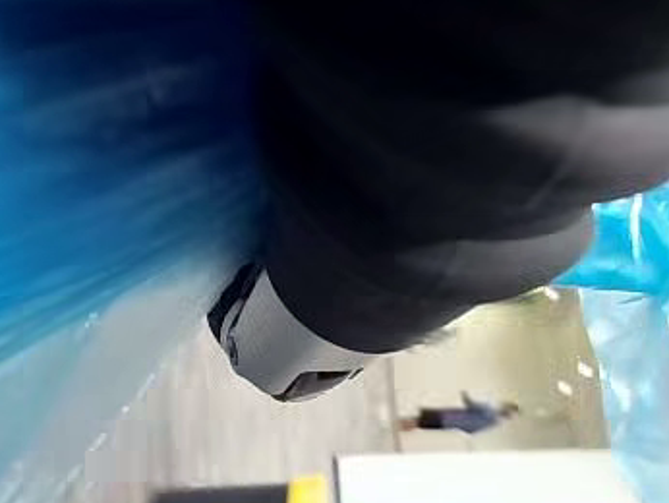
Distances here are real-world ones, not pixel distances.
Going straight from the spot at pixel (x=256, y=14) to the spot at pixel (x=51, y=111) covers 33 millimeters.
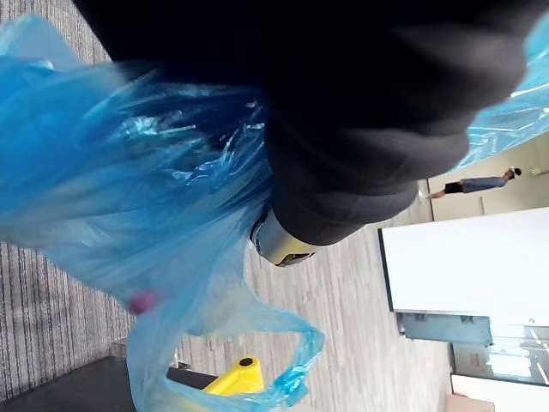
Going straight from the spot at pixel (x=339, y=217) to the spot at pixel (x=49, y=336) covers 747 millimeters.
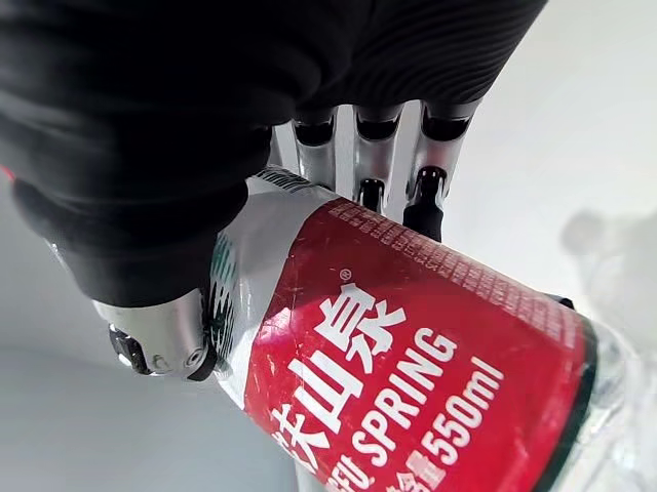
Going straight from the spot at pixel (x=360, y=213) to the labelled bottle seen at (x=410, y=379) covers 48 millimeters.
